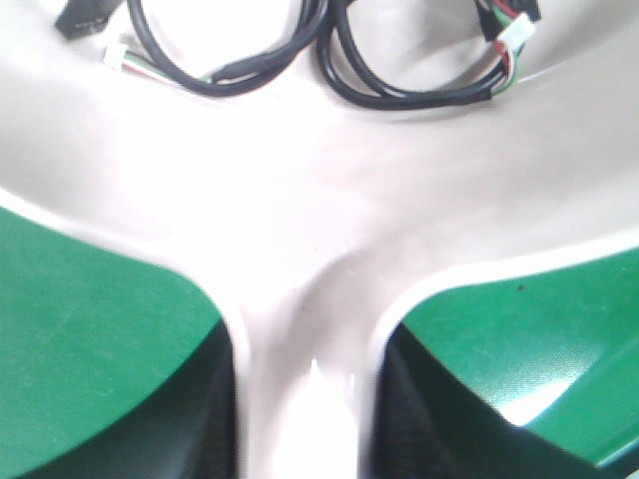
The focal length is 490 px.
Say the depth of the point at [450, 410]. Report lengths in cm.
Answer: 7.0 centimeters
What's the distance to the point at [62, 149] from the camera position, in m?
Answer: 0.119 meters
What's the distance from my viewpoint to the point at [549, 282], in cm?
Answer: 17.8 centimeters
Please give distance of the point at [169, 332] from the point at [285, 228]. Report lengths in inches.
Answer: 3.9 inches
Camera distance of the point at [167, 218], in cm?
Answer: 12.7 centimeters
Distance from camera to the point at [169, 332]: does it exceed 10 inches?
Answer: No
